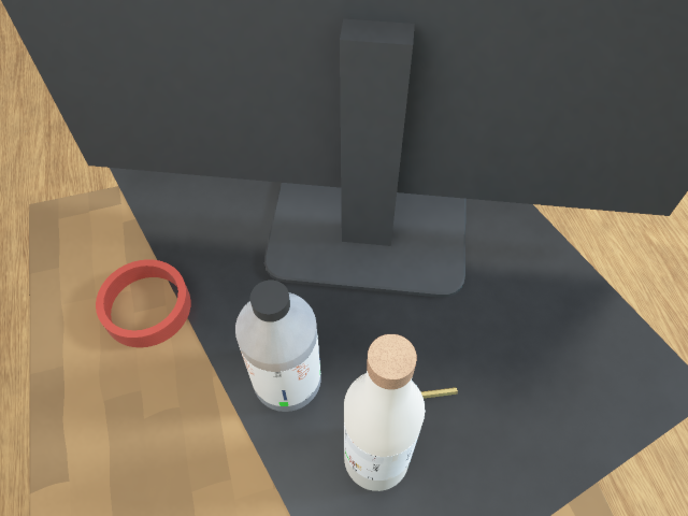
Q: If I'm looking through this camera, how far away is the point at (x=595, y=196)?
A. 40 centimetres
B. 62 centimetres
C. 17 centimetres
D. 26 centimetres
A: B.
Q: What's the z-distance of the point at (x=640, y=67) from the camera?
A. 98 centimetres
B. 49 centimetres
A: B.
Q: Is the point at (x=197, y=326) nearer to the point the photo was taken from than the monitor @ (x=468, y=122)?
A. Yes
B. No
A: B.
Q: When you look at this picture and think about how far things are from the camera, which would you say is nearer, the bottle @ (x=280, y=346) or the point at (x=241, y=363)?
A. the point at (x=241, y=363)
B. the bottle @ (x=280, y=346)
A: B.
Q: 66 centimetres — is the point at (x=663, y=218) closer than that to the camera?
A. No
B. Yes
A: A.
